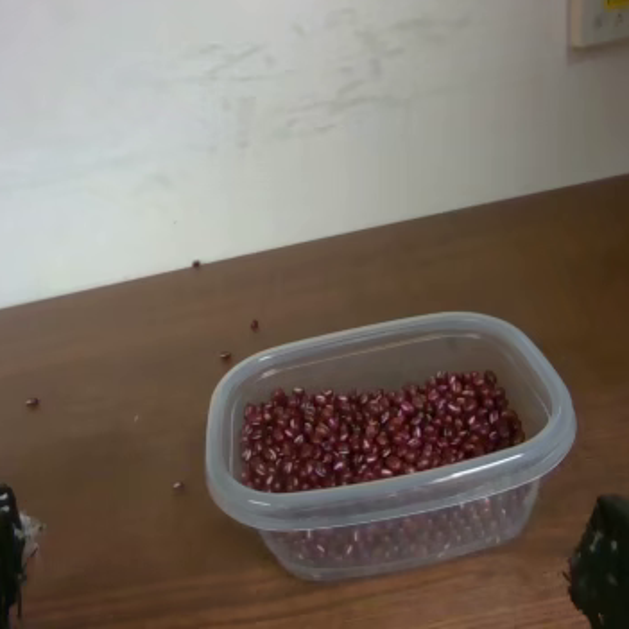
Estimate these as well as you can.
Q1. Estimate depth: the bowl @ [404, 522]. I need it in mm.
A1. It's 244 millimeters away.

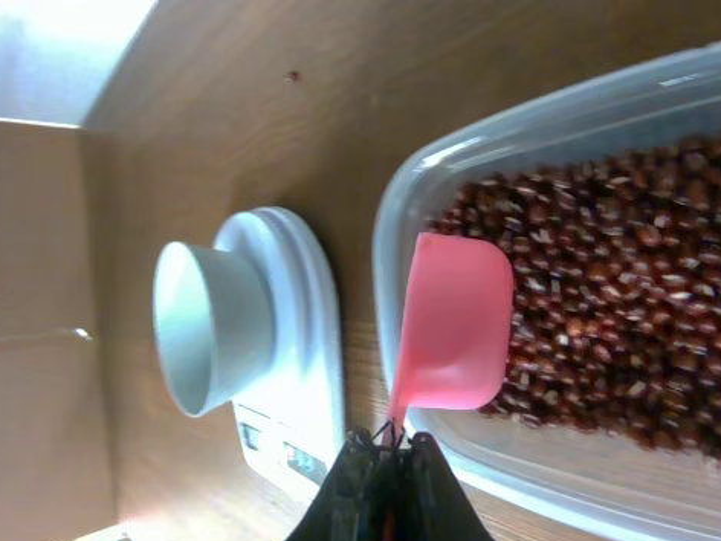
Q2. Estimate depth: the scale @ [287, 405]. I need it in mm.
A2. It's 363 millimeters away.

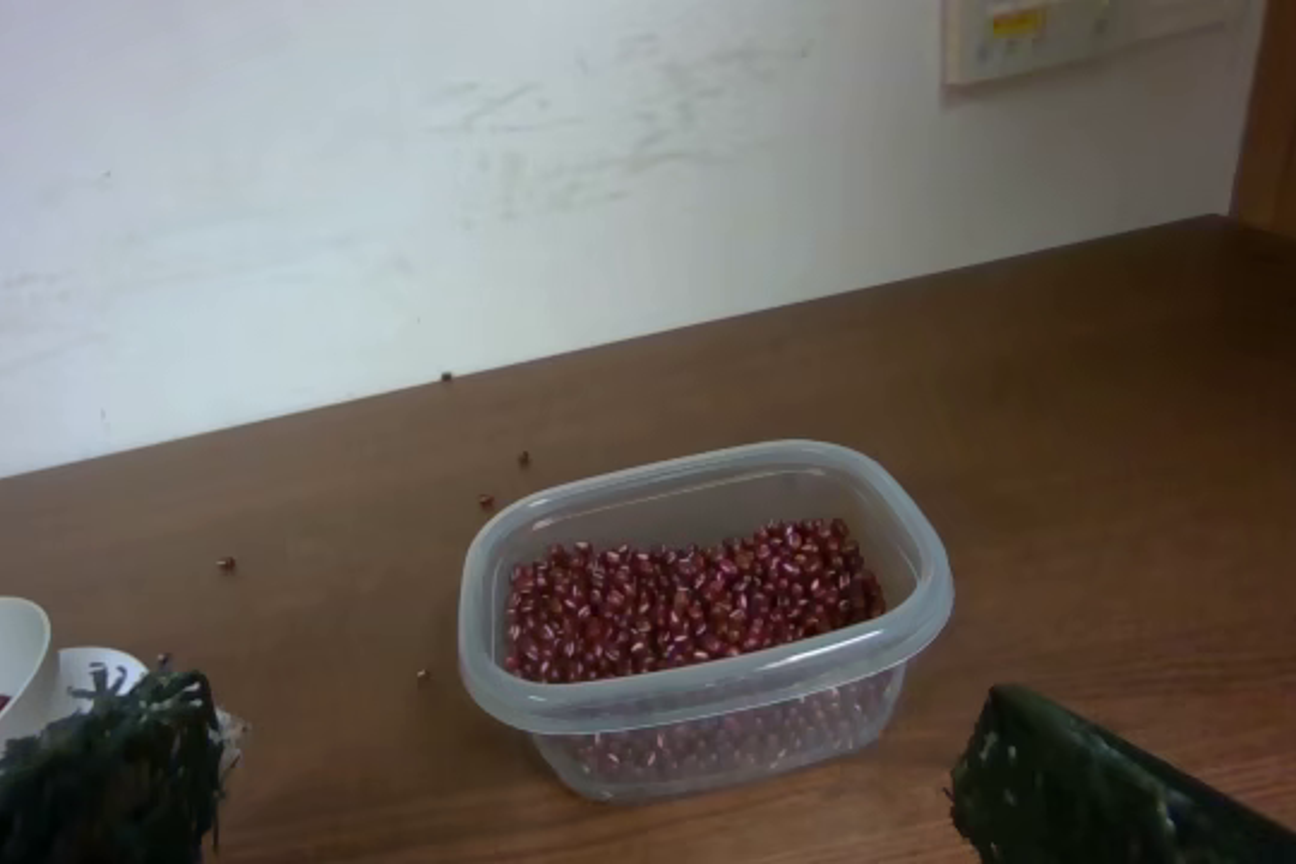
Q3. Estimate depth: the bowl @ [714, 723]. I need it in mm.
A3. It's 240 millimeters away.

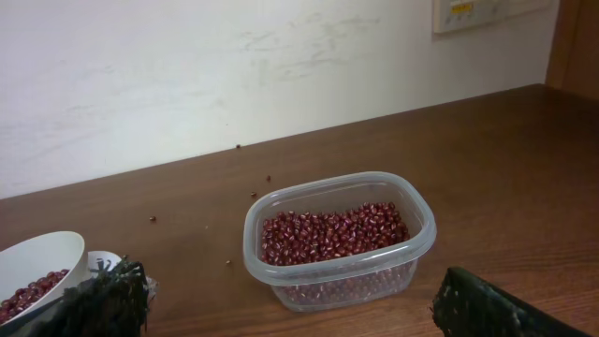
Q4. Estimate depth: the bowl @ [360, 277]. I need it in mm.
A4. It's 243 millimeters away.

